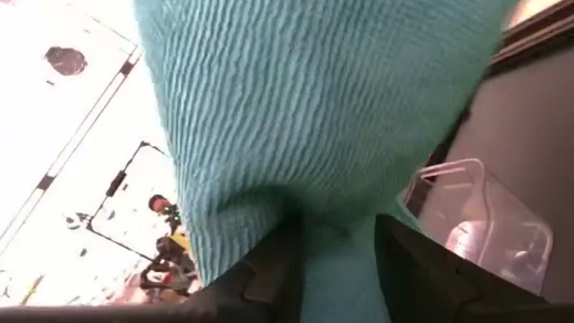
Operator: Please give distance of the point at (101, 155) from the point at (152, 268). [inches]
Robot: around 41.7 in
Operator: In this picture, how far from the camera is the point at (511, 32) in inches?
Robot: around 23.2 in
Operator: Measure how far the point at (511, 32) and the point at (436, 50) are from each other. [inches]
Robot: around 24.9 in
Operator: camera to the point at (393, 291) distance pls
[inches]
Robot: around 3.4 in
